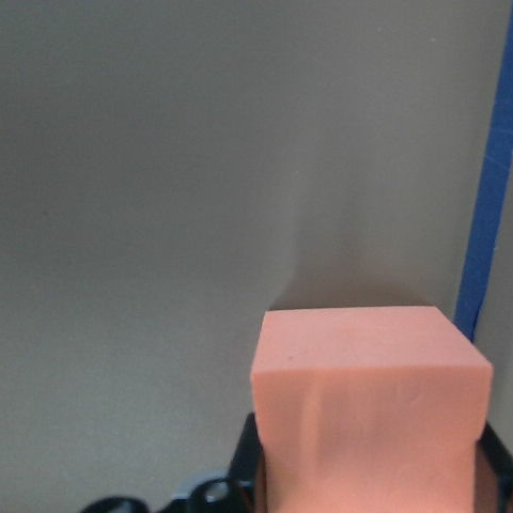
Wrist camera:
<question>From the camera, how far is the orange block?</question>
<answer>129 millimeters</answer>
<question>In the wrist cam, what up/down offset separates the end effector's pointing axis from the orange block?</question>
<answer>up: 25 millimeters</answer>
